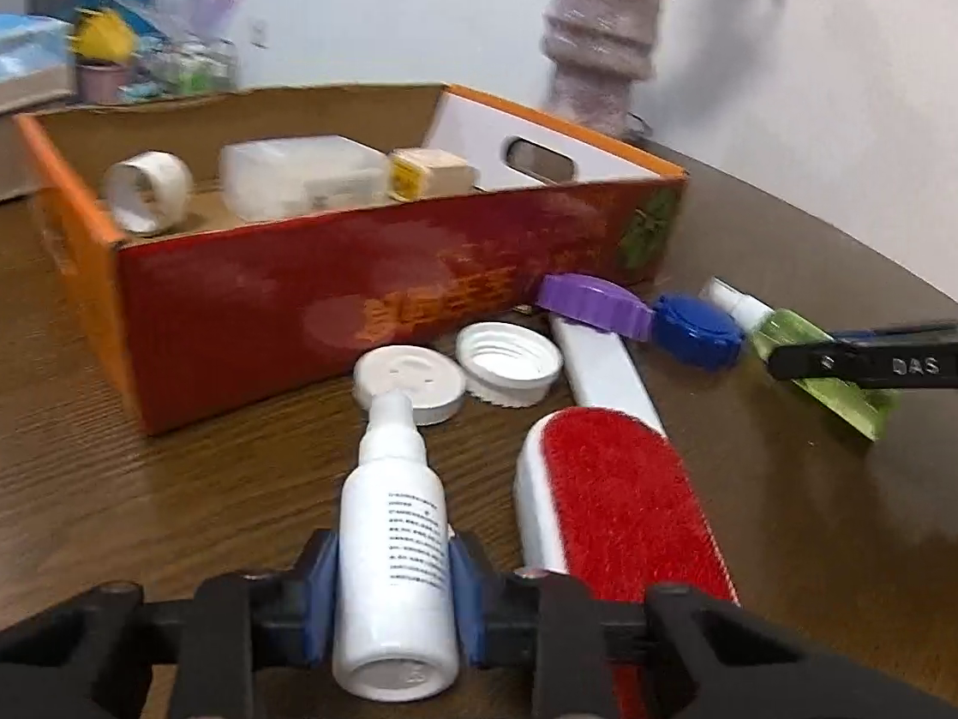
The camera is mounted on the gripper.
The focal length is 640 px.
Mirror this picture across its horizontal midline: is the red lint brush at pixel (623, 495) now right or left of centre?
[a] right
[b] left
[a] right
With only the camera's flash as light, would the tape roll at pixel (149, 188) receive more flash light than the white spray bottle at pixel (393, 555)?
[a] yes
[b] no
[b] no
